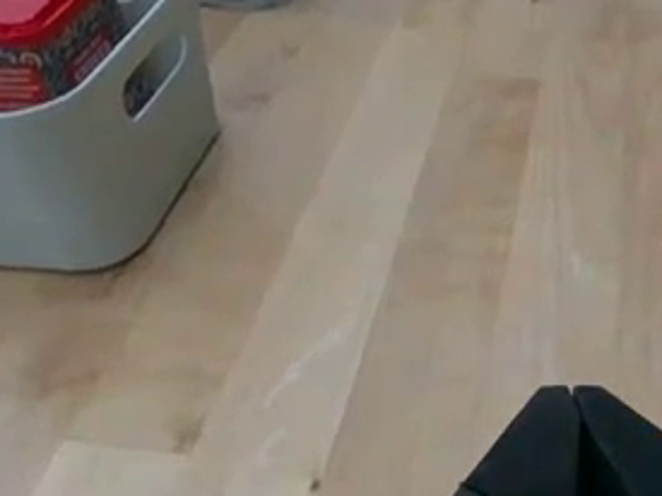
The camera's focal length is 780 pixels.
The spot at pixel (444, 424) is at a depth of 26.1 centimetres.
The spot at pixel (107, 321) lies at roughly 32.6 centimetres from the camera.
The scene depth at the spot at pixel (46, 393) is 30.3 centimetres.
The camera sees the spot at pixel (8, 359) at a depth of 31.9 centimetres.
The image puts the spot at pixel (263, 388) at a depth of 28.7 centimetres.
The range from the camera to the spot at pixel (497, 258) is 31.6 centimetres.
